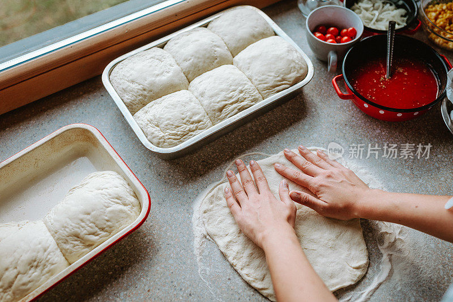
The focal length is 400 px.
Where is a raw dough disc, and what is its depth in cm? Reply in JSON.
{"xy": [310, 230], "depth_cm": 65.4}
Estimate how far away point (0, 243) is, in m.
0.58
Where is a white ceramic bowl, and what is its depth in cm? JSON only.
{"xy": [332, 20], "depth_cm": 82.4}
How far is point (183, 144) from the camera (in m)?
0.67
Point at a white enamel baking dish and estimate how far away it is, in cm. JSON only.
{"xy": [221, 125], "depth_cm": 68.8}
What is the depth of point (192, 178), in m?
0.72
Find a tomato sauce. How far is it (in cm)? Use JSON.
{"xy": [398, 86], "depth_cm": 74.8}
